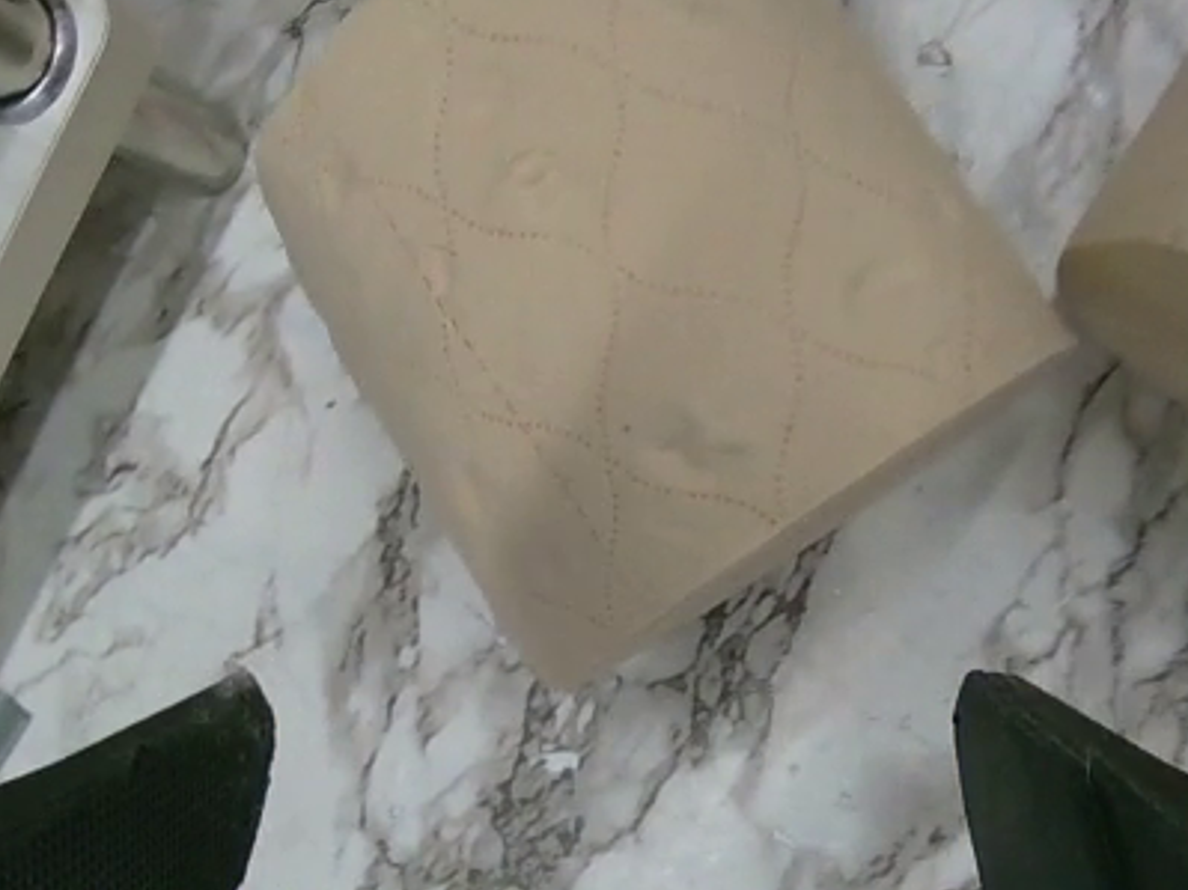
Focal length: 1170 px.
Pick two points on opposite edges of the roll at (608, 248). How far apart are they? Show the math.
Physical span ≈ 10.3 cm
Endpoints: (376, 411), (876, 61)
Span in pixels = √((876 − 376)² + (411 − 61)²) = 610 px
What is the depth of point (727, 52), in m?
0.175
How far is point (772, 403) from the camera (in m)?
0.168
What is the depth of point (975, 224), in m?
0.183
